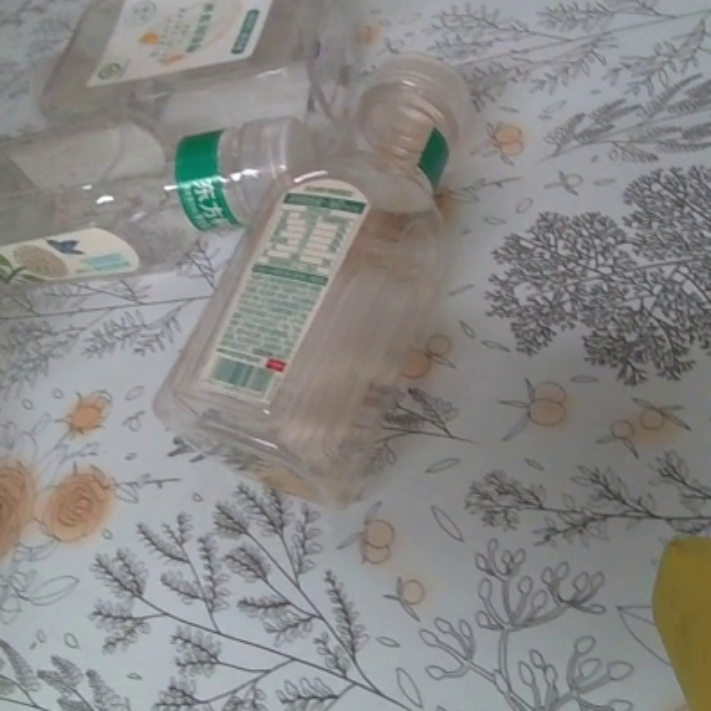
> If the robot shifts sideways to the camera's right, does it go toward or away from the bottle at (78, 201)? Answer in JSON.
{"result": "away from"}
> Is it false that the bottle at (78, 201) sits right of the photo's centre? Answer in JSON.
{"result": "yes"}
